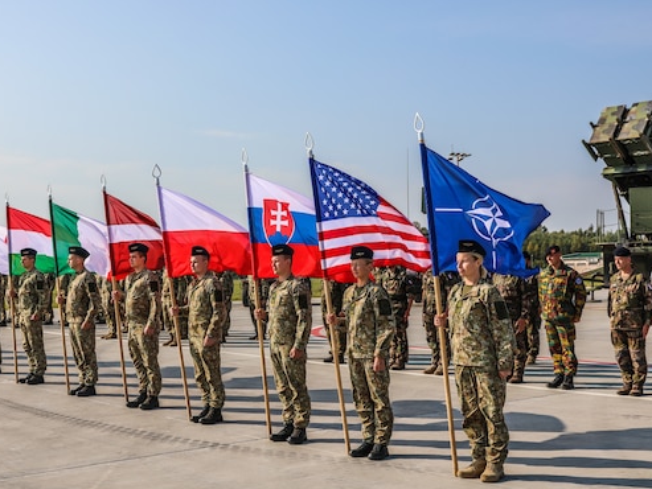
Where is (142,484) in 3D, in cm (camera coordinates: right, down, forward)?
(-146, 191, 653)

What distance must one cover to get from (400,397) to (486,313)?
425cm

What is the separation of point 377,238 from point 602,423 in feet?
10.5

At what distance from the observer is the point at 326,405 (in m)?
10.3

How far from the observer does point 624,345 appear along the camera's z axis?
35.7 feet

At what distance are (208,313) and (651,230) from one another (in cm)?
1748

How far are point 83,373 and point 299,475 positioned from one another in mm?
5610

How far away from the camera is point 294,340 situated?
8.15 meters

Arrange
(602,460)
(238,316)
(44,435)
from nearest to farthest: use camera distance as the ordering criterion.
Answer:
(602,460)
(44,435)
(238,316)

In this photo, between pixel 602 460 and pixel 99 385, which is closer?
pixel 602 460

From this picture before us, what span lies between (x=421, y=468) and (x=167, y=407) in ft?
14.0

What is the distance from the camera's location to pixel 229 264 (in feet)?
31.0

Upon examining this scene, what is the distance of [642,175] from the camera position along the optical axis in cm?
2275

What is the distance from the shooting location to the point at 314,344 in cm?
1783

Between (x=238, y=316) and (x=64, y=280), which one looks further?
(x=238, y=316)

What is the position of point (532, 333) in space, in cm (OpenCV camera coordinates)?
(314, 136, 1281)

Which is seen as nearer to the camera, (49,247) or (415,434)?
(415,434)

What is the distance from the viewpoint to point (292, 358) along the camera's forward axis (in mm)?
8045

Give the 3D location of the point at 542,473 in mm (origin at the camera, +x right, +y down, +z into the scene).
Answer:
(1754, 1859, 6804)

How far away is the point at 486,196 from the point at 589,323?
55.3 ft

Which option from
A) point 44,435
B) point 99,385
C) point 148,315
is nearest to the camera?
point 44,435

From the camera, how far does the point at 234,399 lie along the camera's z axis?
10790 millimetres

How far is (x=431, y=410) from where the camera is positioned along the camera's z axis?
9.73 m
